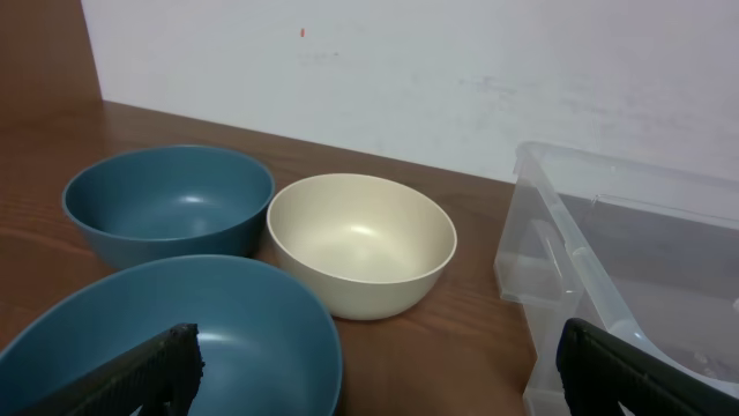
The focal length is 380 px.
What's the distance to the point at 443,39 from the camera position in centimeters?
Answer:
50.4
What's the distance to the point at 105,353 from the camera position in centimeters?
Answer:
23.1
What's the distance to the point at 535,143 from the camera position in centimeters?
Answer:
36.0
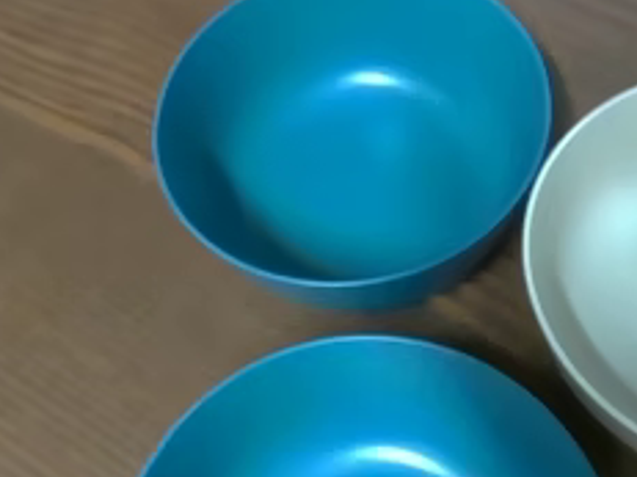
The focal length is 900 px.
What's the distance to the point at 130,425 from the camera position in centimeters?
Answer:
39.0
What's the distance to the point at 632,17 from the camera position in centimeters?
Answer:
46.3
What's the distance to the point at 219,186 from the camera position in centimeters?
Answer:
42.4
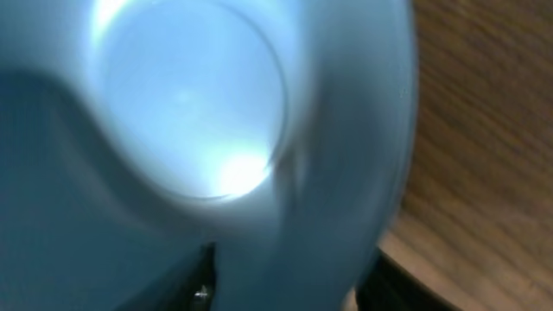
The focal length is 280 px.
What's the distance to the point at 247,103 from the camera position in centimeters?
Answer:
11.8
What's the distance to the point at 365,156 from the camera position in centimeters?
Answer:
11.2
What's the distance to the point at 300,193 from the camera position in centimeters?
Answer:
12.0
